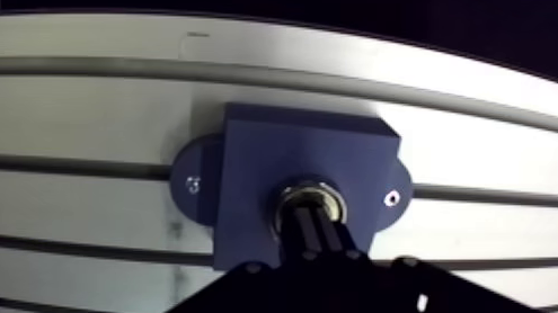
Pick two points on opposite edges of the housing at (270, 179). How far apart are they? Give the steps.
Real size ≈ 10.3 cm
Endpoints: (172, 198), (397, 157)
Size in pixels = √((397 - 172)² + (198 - 157)²) = 229 px
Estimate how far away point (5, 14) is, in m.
0.17
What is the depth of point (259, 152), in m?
0.17
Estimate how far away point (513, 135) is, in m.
0.20
